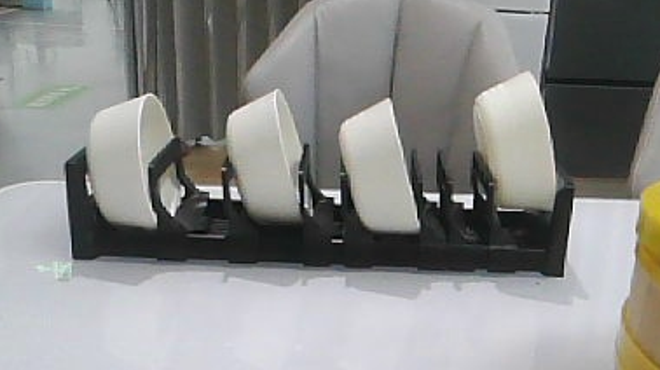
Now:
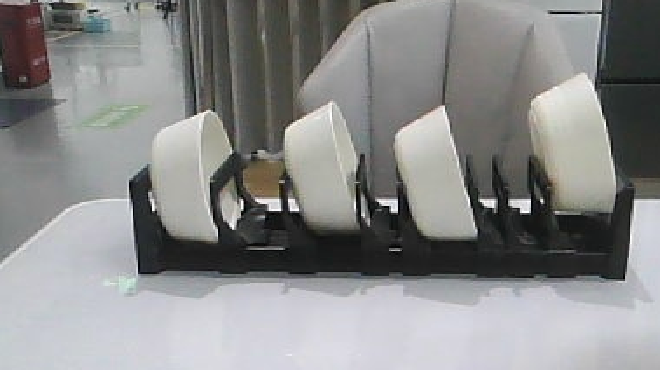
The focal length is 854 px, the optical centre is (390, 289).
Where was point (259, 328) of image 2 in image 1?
[197, 318]
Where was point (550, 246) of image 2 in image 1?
[492, 242]
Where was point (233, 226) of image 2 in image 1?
[172, 212]
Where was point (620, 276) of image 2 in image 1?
[558, 273]
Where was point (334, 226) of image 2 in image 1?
[276, 215]
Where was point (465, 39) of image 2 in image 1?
[413, 33]
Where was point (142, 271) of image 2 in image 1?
[77, 256]
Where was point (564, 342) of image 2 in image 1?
[503, 337]
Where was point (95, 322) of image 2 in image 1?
[26, 307]
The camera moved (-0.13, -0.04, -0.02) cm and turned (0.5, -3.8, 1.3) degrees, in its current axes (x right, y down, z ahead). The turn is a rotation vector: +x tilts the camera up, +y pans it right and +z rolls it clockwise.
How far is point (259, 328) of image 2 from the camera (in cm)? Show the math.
In image 1: (197, 318)
Lens distortion: small
Corrected for the turn = (197, 318) rotated by (-0.5, 3.8, -1.3) degrees = (256, 329)
Disparity in x = 256 - 259 = -3 px, too small to triangulate
Estimated depth ~ 60.7 cm
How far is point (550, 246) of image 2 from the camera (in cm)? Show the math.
In image 1: (492, 242)
Lens distortion: small
Corrected for the turn = (492, 242) rotated by (-0.5, 3.8, -1.3) degrees = (549, 246)
Disparity in x = 549 - 550 = -1 px, too small to triangulate
Estimated depth ~ 70.3 cm
